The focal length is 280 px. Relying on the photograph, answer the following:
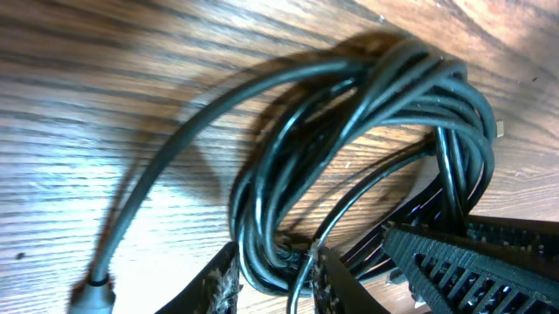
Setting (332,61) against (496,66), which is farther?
(496,66)

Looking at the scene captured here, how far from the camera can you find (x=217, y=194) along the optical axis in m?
0.097

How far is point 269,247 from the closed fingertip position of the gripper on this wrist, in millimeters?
11

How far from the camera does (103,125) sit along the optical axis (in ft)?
0.222

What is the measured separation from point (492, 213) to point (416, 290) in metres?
0.155

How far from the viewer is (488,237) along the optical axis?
131 mm

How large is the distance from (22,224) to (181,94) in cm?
5.7

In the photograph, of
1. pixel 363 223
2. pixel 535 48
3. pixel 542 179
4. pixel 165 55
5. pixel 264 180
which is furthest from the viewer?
pixel 542 179

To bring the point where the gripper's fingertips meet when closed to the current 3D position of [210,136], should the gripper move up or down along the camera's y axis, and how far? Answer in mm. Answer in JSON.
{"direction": "up", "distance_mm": 40}

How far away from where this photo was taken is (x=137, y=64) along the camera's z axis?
6.2 cm

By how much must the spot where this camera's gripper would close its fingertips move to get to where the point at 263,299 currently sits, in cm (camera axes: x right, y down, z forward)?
(-0.9, 5.2, 7.4)

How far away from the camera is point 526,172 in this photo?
7.91 inches

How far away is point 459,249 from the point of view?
0.113 metres

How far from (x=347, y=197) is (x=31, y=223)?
0.108 m

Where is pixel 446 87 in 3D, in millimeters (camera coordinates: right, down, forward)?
(53, -22, 89)

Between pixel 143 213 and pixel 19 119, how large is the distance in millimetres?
42

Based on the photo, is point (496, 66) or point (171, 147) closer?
point (171, 147)

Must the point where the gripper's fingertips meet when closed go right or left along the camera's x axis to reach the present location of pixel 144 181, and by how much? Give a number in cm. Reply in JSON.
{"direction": "left", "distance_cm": 3.8}

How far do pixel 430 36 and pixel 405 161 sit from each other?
0.054 meters

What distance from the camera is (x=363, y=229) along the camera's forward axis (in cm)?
16.0

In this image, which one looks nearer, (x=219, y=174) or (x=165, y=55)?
(x=165, y=55)

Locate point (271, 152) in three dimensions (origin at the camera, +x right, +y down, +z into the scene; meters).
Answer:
(-0.003, -0.002, 0.087)

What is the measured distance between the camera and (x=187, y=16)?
0.195ft

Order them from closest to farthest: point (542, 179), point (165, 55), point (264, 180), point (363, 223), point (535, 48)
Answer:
point (165, 55)
point (264, 180)
point (535, 48)
point (363, 223)
point (542, 179)

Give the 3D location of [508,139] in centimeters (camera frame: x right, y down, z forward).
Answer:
(12.7, -1.0, 15.6)

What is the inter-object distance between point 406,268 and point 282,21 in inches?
4.79

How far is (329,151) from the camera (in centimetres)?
8.5
